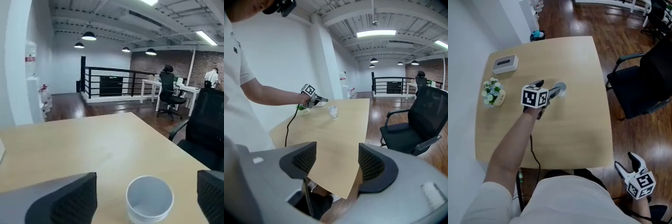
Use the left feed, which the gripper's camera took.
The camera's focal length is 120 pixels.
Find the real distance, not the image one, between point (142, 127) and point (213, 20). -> About 3.73 m
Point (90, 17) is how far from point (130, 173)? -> About 4.64 m
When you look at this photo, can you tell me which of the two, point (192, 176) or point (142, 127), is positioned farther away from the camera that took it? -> Point (142, 127)
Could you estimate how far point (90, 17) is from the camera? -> About 3.42 m
